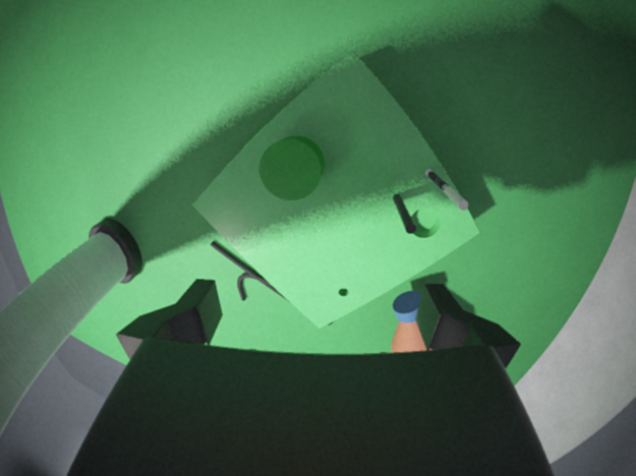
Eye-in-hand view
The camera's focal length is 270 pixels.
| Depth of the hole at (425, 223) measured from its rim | 12 millimeters |
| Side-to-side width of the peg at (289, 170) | 39 millimeters |
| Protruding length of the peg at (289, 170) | 22 millimeters |
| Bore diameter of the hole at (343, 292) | 9 millimeters |
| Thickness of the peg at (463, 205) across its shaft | 5 millimeters |
